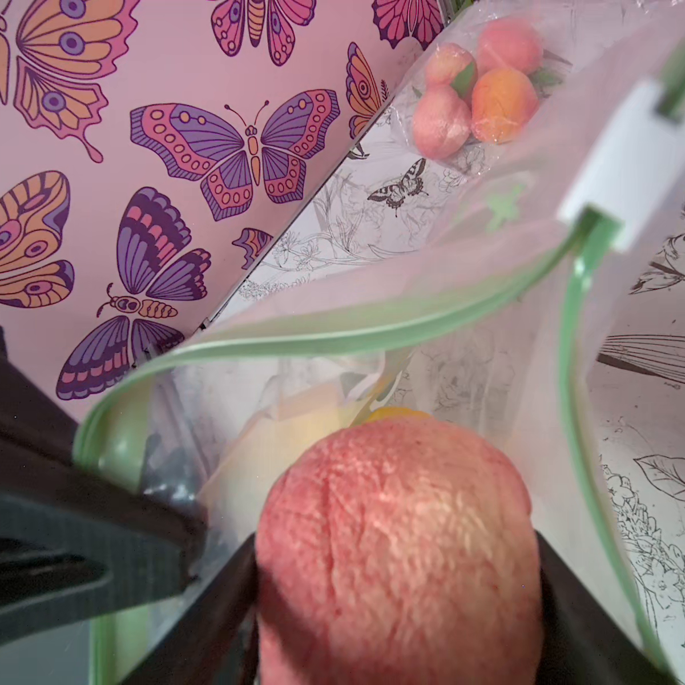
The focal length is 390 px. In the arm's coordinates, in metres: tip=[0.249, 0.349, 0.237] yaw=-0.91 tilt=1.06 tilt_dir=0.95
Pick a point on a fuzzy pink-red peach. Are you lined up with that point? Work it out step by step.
Fuzzy pink-red peach: pixel (398, 546)
Going straight down, the gripper lands at: (395, 556)
Gap right in the image ≈ 0.014 m
Gap up in the image ≈ 0.000 m
Image right, in the arm's axes = (cos(yaw), sin(yaw)) = (cos(-0.91), sin(-0.91)) = (0.614, -0.790)
Image up, in the arm's axes = (-sin(yaw), cos(yaw)) = (0.790, 0.614)
Move = gap right × image right + gap up × image up = 0.014 × (0.614, -0.790) + 0.000 × (0.790, 0.614) = (0.009, -0.011) m
Goal = tip + move = (0.249, 0.349) + (0.009, -0.011) = (0.258, 0.338) m
Distance to move = √(0.009² + (-0.011)²) = 0.014 m
Lined up (within 0.02 m)? 0.014 < 0.02, so yes
